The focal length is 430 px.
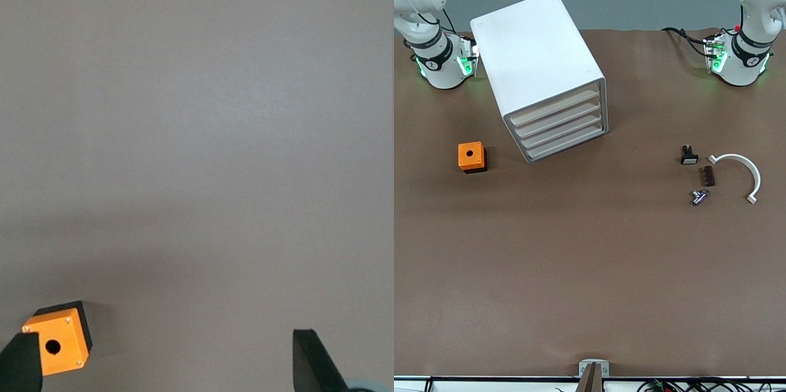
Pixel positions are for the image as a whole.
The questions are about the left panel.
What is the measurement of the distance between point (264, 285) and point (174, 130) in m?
0.274

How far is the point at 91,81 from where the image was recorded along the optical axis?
621mm

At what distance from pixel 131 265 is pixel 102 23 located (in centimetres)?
36.0

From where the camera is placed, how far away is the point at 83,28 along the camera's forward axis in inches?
24.04

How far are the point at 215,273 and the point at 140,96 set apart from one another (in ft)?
0.948

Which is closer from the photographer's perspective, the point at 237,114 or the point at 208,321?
the point at 237,114

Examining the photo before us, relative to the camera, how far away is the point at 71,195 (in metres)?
0.643

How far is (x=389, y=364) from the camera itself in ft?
2.255

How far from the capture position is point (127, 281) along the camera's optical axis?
66.3 cm

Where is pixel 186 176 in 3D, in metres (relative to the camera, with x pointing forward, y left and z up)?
(0.642, 0.014, 0.029)

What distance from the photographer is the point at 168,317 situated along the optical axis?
2.205ft

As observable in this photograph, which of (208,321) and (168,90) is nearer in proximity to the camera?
(168,90)

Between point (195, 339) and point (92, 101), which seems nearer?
point (92, 101)

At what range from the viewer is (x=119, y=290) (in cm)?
66.5

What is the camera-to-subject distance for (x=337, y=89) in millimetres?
629

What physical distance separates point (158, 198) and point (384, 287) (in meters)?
0.377

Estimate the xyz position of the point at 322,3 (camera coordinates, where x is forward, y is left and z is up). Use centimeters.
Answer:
(61.2, -18.5, 28.0)

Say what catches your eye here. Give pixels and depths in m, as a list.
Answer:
- orange cube (62, 337): 0.606 m
